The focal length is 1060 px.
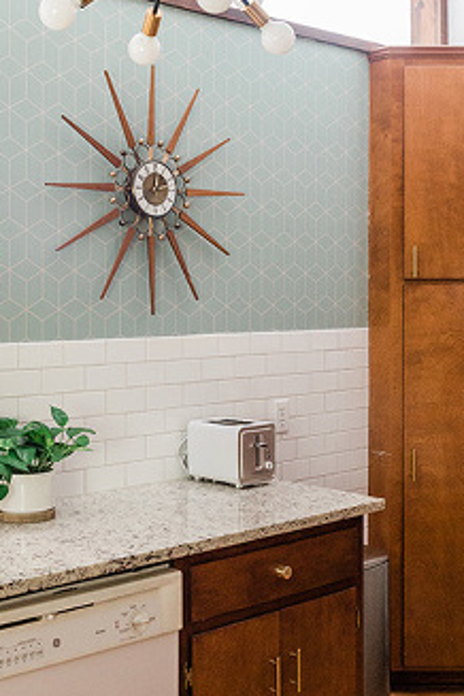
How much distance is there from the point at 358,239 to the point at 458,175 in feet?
1.41

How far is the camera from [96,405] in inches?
124

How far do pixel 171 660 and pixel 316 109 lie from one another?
81.8 inches

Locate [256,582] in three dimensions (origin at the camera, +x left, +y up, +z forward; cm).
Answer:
(-6, -60, 269)

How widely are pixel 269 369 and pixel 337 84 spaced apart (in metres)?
1.08

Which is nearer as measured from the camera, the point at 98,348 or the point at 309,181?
the point at 98,348

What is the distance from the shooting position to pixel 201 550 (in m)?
2.55

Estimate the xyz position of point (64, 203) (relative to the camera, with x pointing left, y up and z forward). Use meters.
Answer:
(0.48, 0.41, 3.05)

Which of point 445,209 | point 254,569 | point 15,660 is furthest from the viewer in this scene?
point 445,209

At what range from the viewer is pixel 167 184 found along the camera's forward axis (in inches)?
129

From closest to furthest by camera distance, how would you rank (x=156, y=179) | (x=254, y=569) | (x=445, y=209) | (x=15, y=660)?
1. (x=15, y=660)
2. (x=254, y=569)
3. (x=156, y=179)
4. (x=445, y=209)

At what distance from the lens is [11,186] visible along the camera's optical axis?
2.93m

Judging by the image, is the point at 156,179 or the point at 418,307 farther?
the point at 418,307

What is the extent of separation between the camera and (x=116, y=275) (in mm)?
3193

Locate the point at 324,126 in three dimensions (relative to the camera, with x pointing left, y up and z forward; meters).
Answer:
(-0.33, 0.79, 3.80)

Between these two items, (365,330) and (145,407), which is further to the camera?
(365,330)

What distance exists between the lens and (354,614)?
2977 millimetres

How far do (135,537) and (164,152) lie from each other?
127cm

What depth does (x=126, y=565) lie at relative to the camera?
7.86ft

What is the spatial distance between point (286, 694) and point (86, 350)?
1.12m

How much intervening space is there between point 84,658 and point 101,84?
1.66 m

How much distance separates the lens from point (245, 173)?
3.56 metres

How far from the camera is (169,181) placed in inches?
129
